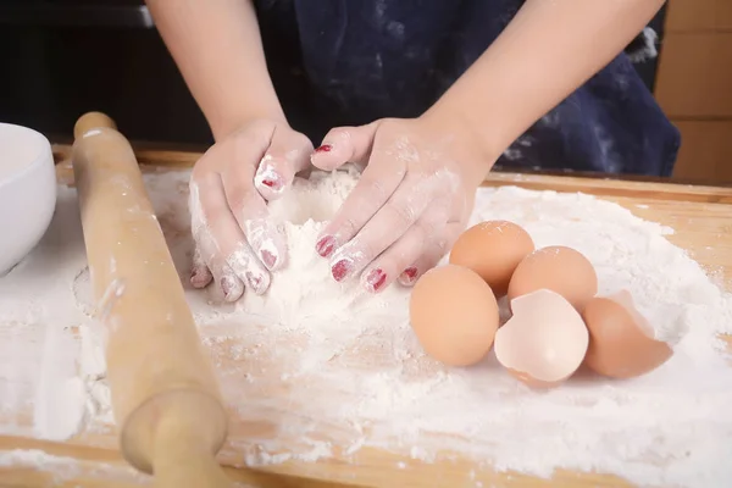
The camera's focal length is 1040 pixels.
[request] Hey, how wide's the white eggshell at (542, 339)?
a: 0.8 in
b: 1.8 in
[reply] b
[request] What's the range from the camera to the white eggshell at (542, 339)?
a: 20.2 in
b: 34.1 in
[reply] a
